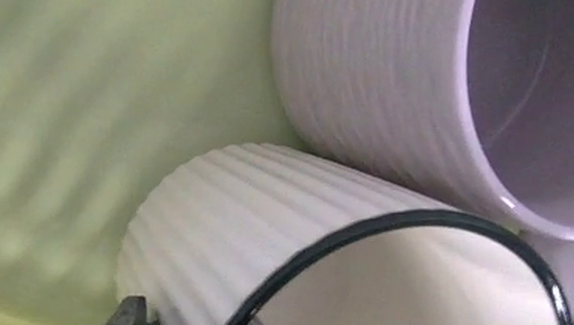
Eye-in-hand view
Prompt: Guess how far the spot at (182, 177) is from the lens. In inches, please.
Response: 7.3 in.

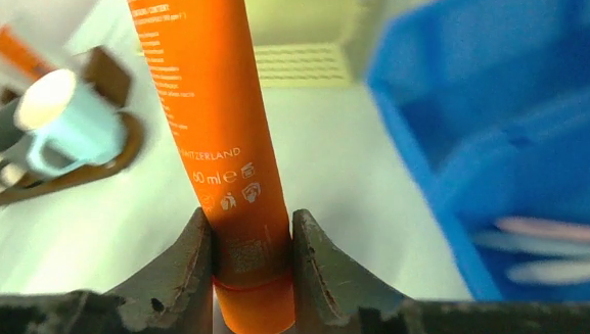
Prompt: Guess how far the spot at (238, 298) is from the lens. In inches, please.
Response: 5.1 in.

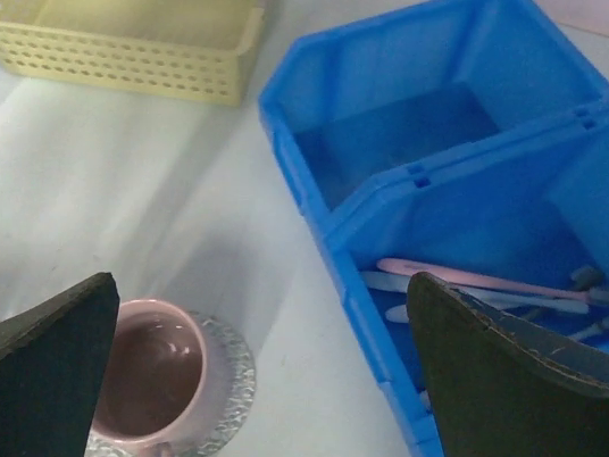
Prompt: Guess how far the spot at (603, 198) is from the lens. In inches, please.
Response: 15.8 in.

